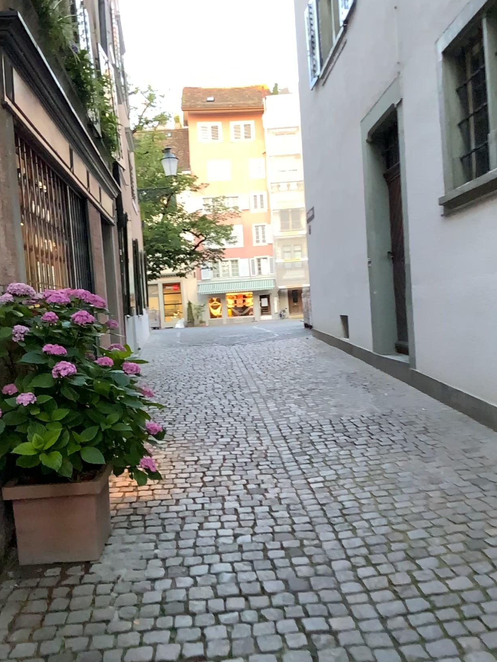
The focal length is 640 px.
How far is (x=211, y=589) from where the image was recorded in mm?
2726

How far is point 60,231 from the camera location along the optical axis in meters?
4.65

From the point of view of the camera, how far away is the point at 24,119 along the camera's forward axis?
3783 millimetres

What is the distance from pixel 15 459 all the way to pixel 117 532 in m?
0.71

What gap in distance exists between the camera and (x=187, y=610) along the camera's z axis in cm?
257

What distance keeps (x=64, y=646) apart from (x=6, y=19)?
117 inches

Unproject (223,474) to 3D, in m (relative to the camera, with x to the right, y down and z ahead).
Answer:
(-0.17, 0.96, 4.27)

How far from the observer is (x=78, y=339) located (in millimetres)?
3140

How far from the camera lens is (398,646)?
2.26 m

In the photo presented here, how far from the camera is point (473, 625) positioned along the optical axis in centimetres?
234

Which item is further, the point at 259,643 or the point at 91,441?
the point at 91,441

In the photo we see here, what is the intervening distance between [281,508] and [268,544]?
1.57 ft

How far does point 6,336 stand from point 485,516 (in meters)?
2.48

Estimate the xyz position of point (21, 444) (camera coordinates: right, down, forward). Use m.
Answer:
(-0.95, 0.48, 2.70)

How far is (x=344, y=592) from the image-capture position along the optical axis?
265 centimetres

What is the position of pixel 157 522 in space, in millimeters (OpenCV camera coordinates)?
(-494, 1040, 3477)

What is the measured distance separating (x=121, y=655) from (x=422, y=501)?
6.23 ft

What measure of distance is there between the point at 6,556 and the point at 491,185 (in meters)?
3.86

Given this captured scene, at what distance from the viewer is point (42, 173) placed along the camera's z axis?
4.29 meters
